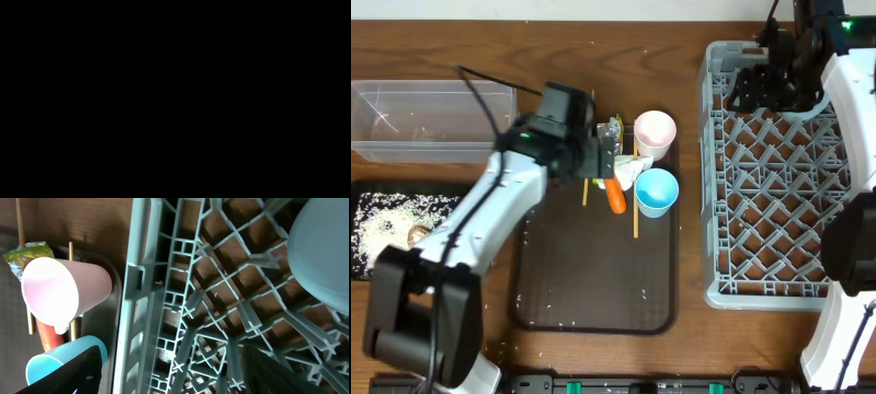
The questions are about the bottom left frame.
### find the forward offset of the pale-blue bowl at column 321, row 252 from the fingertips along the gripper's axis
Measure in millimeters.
Looks like 58 mm.

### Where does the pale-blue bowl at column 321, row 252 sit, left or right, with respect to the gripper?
Pretty sure it's right.

